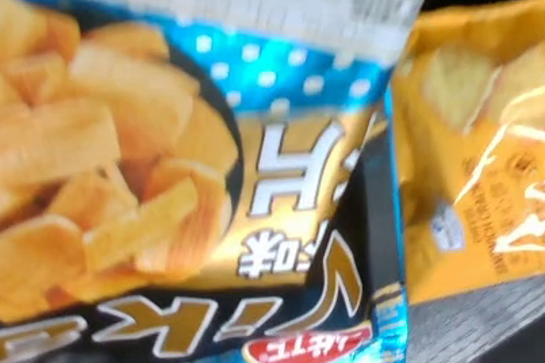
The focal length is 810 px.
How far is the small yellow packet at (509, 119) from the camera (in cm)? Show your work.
Real size ≈ 7.2 cm
Endpoints: (499, 4), (524, 276)
Size in pixels = √((524 − 499)² + (276 − 4)²) = 273 px
Depth = focal length × real size / size in pixels = 810 × 7.2 / 273 = 21.4 cm
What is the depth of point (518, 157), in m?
0.204
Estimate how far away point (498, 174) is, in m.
0.205
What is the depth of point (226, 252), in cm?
17.8
